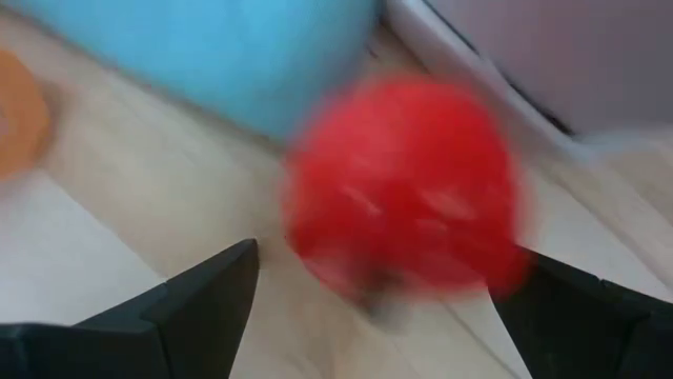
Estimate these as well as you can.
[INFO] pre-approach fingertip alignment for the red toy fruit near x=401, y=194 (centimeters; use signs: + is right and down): (+0.2, -3.1)
